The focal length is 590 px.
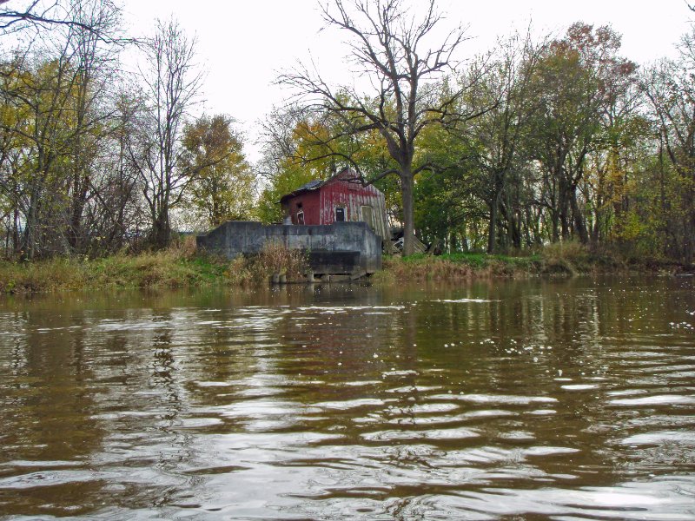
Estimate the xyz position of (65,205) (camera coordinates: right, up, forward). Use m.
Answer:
(-7.33, 1.44, 15.34)

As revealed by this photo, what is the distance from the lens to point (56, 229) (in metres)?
17.0

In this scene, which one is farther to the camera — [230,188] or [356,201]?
[230,188]

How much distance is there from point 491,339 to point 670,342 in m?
1.78

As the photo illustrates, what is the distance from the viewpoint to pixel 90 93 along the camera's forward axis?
2853cm

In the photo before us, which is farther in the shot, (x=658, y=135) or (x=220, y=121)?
(x=220, y=121)

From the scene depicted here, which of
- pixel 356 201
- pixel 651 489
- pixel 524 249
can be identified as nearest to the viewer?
pixel 651 489

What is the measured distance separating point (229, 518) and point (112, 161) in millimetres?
26051

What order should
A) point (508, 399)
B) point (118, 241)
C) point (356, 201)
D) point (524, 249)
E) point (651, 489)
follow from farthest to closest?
point (356, 201)
point (524, 249)
point (118, 241)
point (508, 399)
point (651, 489)

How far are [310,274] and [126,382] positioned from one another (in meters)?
21.8

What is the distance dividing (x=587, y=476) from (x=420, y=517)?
2.64 feet

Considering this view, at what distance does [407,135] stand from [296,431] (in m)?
33.9

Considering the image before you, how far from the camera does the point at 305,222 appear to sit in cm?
4112

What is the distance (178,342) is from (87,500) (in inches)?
187

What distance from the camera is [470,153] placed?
3653 centimetres

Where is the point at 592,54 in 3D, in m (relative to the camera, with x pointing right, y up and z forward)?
(15.56, 13.13, 37.53)

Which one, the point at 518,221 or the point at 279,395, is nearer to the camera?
the point at 279,395

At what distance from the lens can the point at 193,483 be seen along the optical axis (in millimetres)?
2402

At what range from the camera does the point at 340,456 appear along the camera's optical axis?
2713mm

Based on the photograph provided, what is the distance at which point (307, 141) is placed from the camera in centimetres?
3381

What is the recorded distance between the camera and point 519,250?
3447 cm

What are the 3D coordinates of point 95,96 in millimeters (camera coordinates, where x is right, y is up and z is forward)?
(-10162, 6616, 23828)

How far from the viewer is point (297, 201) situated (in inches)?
1683
